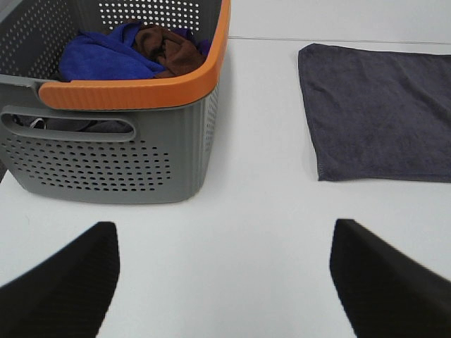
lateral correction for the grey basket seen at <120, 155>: left
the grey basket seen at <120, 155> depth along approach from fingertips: 9 in
